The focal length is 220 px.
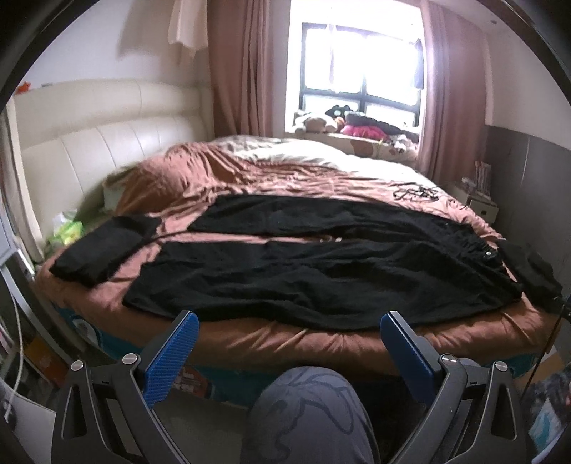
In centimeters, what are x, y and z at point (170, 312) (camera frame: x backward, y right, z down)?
(-30.0, -18.2, 10.3)

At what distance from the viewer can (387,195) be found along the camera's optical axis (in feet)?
2.819

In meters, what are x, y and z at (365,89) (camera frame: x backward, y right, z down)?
(-1.924, 0.912, -1.809)

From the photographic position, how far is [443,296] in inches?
13.43

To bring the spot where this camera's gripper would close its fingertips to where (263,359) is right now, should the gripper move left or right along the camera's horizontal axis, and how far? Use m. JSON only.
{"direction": "left", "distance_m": 0.030}

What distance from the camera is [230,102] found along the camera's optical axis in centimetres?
146.8

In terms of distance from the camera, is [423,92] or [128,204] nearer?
[128,204]

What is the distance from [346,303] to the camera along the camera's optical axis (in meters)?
0.339

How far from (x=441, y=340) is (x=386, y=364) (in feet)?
0.347

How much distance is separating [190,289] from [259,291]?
0.411ft

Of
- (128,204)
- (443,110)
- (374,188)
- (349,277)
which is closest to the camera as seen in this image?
(349,277)

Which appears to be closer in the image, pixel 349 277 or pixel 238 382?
pixel 238 382

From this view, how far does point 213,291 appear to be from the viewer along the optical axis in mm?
353

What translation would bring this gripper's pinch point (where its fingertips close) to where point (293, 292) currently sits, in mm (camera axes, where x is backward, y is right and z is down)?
(-220, 12, 39)

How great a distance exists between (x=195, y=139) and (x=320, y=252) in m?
1.486

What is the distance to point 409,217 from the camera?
649 millimetres

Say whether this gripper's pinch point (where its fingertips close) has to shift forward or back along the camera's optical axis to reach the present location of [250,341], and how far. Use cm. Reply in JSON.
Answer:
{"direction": "forward", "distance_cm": 15.2}

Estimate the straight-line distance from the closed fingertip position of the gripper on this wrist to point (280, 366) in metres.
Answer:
0.198

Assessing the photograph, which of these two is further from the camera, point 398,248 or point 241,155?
point 241,155

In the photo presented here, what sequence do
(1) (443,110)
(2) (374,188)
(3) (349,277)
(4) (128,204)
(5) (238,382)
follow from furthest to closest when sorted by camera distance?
(1) (443,110) > (2) (374,188) > (4) (128,204) > (3) (349,277) > (5) (238,382)

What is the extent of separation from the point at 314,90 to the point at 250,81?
3.437 ft

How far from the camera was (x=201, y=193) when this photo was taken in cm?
74.9

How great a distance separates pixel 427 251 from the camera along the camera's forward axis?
43.8cm

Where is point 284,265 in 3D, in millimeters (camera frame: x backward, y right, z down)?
(-438, -3, 36)

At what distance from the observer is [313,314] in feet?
1.022

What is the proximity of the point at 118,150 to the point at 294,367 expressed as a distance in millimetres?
1160

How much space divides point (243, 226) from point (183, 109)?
131.8 cm
